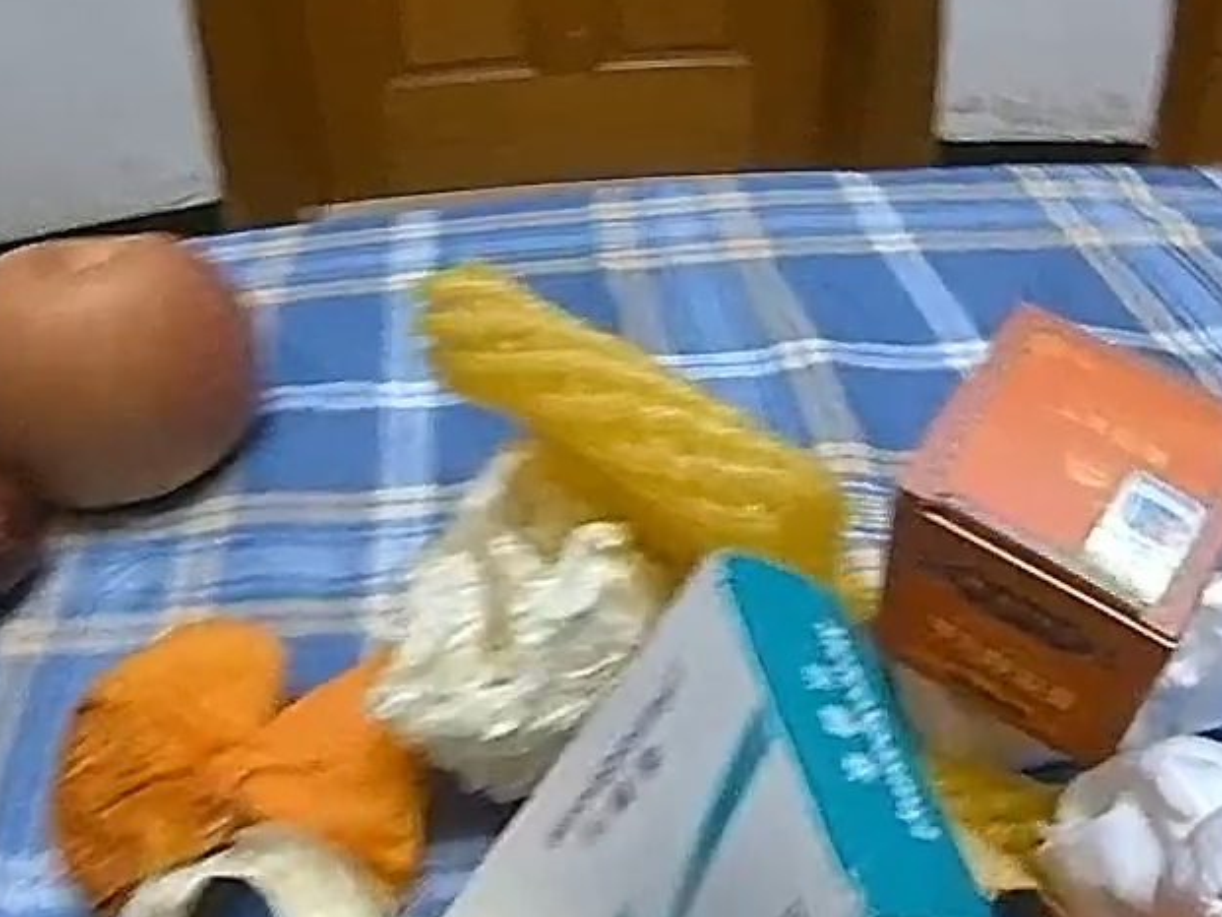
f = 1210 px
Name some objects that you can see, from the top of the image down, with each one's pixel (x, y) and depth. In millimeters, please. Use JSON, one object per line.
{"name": "yellow corn cob", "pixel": [691, 475], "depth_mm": 180}
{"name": "crumpled white plastic bag", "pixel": [528, 607], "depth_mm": 184}
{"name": "orange cloth", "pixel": [189, 742], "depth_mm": 195}

